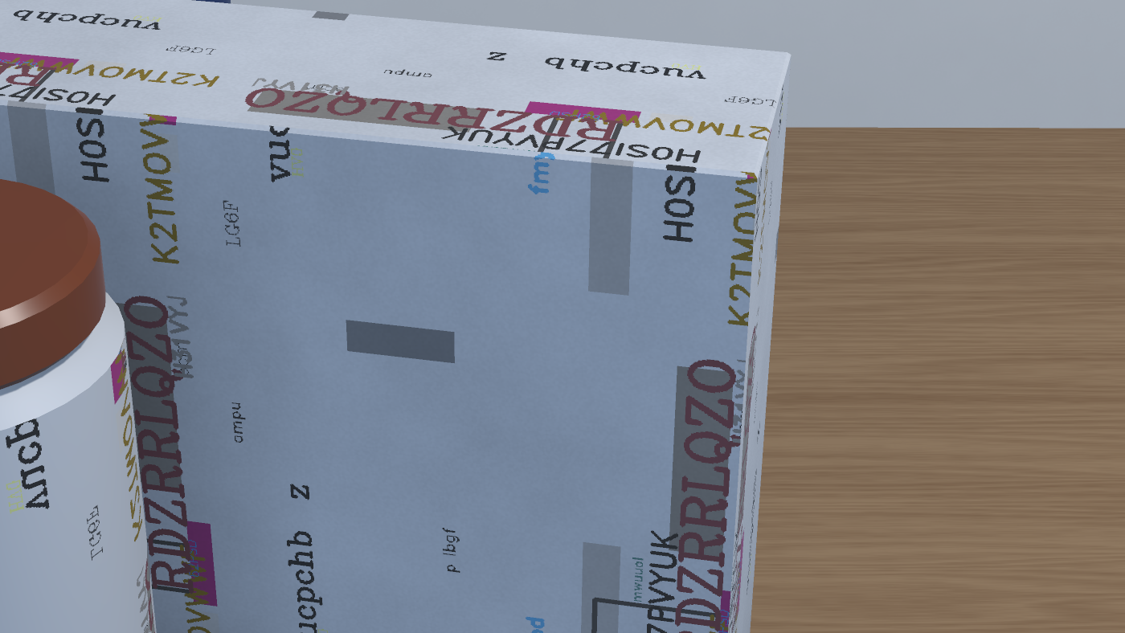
How far does the spot at 787,181 lie from the point of view of this shot? I need it in centimeters. Answer in JSON.
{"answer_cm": 74.6}
Find the distance between the spot at 170,226 and the camera. I need it in centimeters. Answer in JSON.
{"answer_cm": 42.6}
How much distance separates the camera from the spot at 137,213? I need it in centimeters. Answer in JSON.
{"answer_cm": 42.6}
What distance separates the spot at 476,82 from the camera? I need it in centimeters. Answer in JSON.
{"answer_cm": 43.0}
What's the distance from my viewpoint to the spot at 541,556? I need it in centimeters. Answer in JSON.
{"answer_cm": 44.8}
Does the spot at 36,579 lie farther from the camera than the spot at 738,553? Answer in JSON.
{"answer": false}
Give me the direct distance from the spot at 738,553 to the spot at 541,556. I need it in centimeters. Answer in JSON.
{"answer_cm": 4.3}
